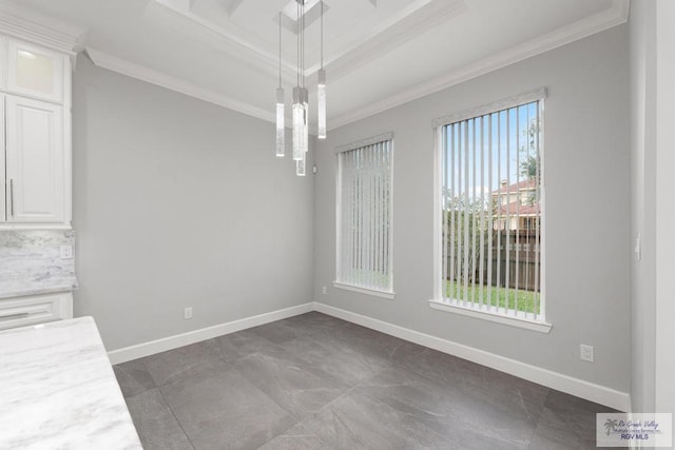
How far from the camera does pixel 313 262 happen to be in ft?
15.2

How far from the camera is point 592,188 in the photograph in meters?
2.27

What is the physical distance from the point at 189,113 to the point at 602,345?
4264mm

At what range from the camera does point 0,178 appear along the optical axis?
2100 mm

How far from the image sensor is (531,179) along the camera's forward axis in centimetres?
260

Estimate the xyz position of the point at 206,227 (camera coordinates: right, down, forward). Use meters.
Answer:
(-1.49, 0.02, 3.45)

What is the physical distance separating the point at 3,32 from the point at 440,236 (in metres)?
3.85

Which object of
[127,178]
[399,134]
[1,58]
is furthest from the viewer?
[399,134]

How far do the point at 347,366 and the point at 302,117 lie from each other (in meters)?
2.21

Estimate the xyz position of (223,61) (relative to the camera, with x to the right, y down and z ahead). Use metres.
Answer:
(-1.07, -1.53, 2.85)

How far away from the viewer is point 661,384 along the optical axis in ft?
3.39

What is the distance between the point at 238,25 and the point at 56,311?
8.65 ft

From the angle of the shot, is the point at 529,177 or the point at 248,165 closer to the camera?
the point at 529,177

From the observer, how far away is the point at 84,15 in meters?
2.24

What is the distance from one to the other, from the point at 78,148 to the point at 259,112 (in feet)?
6.30

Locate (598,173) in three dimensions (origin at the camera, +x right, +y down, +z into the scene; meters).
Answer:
(1.92, -0.38, 2.24)

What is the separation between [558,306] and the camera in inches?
95.2

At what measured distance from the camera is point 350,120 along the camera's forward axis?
4090 millimetres

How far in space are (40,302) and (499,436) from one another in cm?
329

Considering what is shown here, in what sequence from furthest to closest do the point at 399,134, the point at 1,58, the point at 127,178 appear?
1. the point at 399,134
2. the point at 127,178
3. the point at 1,58

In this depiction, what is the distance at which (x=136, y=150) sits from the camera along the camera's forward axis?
9.73 feet

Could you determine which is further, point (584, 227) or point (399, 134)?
point (399, 134)

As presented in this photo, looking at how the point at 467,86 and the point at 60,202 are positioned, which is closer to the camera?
the point at 60,202
